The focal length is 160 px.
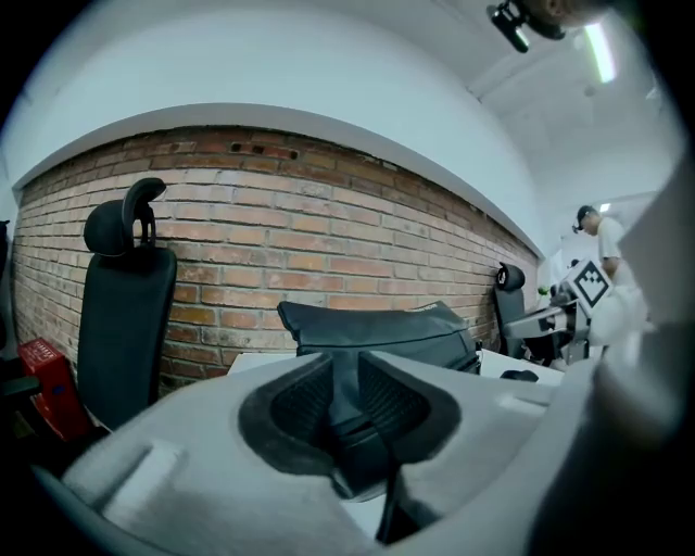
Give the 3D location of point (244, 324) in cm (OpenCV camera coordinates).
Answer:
(-28.9, 13.7, 40.9)

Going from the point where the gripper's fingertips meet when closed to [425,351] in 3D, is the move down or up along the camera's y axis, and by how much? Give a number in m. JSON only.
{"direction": "down", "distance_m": 0.043}

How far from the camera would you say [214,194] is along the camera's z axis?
0.38m

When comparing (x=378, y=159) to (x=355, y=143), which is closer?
(x=355, y=143)

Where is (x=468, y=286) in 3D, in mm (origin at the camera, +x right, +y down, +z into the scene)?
(647, 56, 758)

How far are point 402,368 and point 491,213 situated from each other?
115.8cm

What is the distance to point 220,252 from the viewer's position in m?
0.39

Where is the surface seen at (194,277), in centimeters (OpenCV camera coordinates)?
(-42.5, 0.5, 36.0)

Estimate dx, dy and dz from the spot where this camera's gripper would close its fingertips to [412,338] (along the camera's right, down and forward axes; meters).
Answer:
(0.074, 0.026, 0.081)

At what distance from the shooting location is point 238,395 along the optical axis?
56 mm

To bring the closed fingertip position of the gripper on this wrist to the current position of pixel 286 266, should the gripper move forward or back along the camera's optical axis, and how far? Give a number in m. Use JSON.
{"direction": "forward", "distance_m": 0.343}

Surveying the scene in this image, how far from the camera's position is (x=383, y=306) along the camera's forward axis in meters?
0.56

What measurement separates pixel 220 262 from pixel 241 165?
30.5 cm

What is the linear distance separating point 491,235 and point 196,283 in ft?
4.97

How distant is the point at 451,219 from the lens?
0.71 metres

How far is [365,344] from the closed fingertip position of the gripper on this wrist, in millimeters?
51

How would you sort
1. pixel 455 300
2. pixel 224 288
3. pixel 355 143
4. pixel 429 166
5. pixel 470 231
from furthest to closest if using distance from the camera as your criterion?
1. pixel 470 231
2. pixel 455 300
3. pixel 429 166
4. pixel 355 143
5. pixel 224 288

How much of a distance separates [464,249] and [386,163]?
1.900 ft

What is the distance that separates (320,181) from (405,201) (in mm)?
341

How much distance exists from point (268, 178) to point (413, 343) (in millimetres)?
556

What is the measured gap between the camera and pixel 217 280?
38.4 cm

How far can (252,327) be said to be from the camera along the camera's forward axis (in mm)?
416

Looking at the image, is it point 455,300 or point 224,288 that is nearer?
point 224,288

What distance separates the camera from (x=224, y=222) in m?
0.39

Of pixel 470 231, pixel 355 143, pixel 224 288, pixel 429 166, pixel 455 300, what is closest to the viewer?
pixel 224 288

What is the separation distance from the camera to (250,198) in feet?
1.36

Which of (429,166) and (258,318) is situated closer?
(258,318)
